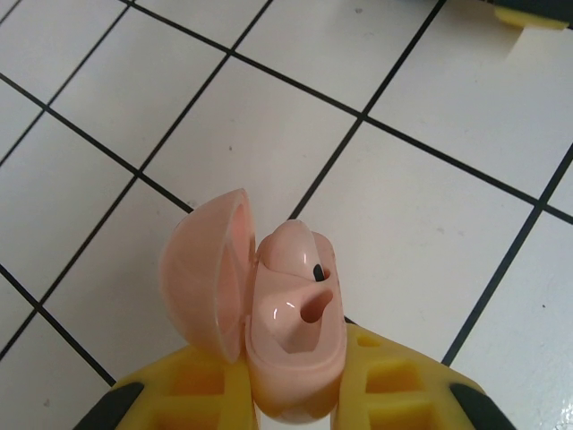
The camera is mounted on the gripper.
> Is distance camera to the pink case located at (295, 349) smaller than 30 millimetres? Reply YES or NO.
NO
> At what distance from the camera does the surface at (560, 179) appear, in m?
It's roughly 0.172 metres from the lens.
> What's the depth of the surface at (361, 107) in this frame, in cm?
Looks like 20.4 centimetres.
